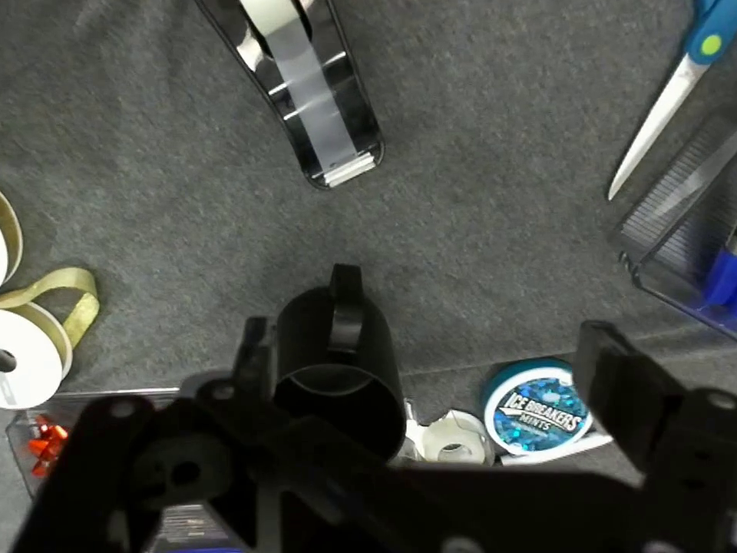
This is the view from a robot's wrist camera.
(1) Guess how far the mint tin @ 541,411 is from the lens. (in cm) Round it.
Solution: 43cm
(2) What's the camera depth reading for the marker tray @ 664,295? (in cm) Round it.
Solution: 39cm
(3) Checking: how far is the surface at 2,309 from my camera right now? (in cm) Round it.
Solution: 37cm
(4) Which is the more faraway one, the surface at 682,363 or the surface at 8,183?
Solution: the surface at 682,363
(5) 20cm: is the surface at 626,306 farther than that from the camera?
Solution: yep
